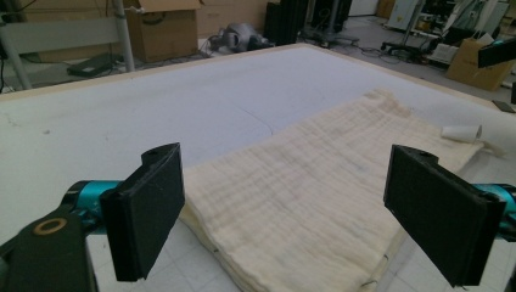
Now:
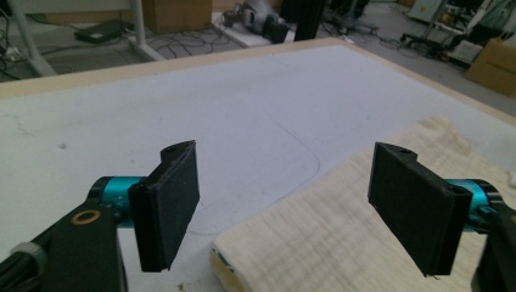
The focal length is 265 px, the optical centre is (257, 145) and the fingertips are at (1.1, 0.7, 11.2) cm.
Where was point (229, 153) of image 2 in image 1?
[192, 129]
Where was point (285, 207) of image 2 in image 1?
[232, 156]
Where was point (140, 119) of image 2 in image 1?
[116, 110]
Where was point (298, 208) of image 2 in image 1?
[244, 156]
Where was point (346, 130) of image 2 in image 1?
[299, 107]
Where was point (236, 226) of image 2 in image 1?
[187, 169]
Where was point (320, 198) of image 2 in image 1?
[264, 149]
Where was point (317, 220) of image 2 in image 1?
[258, 164]
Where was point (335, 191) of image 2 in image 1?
[278, 144]
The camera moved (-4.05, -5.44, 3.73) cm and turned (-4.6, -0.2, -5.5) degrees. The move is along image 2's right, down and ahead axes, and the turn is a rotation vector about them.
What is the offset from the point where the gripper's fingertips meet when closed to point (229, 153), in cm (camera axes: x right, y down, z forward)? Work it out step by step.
In image 1: (192, 129)
Lens distortion: small
Corrected for the turn = (192, 129) rotated by (4.6, 0.2, 5.5) degrees = (195, 101)
Shift in y = 101 − 153 = -52 px
Pixels from centre = 101 − 145 = -44 px
Depth = (focal length × move down − pixels from centre × move ahead) / shift = (265 × (-5.44) − (-44) × 3.73) / (-52) = (-1441.6 − (-164.12)) / (-52) = -1277.48 / (-52) = 24.6 cm
Right of the camera = (x − centre x) × depth / focal length = (229 − 257) × 24.6 / 265 = -2.6 cm
Down from the camera = (y − centre y) × depth / focal length = (153 − 145) × 24.6 / 265 = 0.7 cm
From the fingertips = (right, down, depth) − fingertips = (-2.6, 0.7, 24.6) − (1.1, 0.7, 11.2) = (-3.7, 0.0, 13.4) cm
Between the fingers? no
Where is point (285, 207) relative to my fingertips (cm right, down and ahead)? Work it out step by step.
In image 1: (232, 156)
Lens distortion: small
Corrected for the turn = (232, 156) rotated by (4.6, 0.2, 5.5) degrees = (233, 132)
Shift in y = 132 − 207 = -75 px
Pixels from centre = 132 − 145 = -13 px
Depth = (focal length × move down − pixels from centre × move ahead) / shift = (265 × (-5.44) − (-13) × 3.73) / (-75) = (-1441.6 − (-48.49)) / (-75) = -1393.11 / (-75) = 18.6 cm
Right of the camera = (x − centre x) × depth / focal length = (285 − 257) × 18.6 / 265 = 2.0 cm
Down from the camera = (y − centre y) × depth / focal length = (207 − 145) × 18.6 / 265 = 4.4 cm
From the fingertips = (right, down, depth) − fingertips = (2.0, 4.4, 18.6) − (1.1, 0.7, 11.2) = (0.9, 3.7, 7.4) cm
Between the fingers? no
